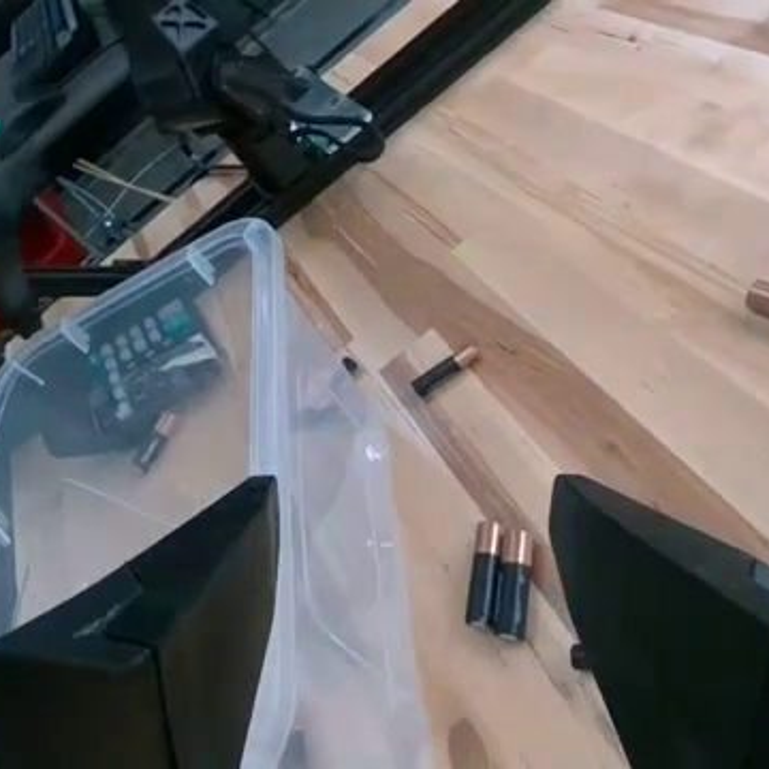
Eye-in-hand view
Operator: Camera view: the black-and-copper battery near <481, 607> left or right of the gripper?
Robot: Right
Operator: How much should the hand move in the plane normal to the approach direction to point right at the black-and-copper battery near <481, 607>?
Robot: 43 mm right; 145 mm down
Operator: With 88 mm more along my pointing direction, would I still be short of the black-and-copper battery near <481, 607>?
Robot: Yes
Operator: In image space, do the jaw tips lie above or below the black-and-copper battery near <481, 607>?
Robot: Above
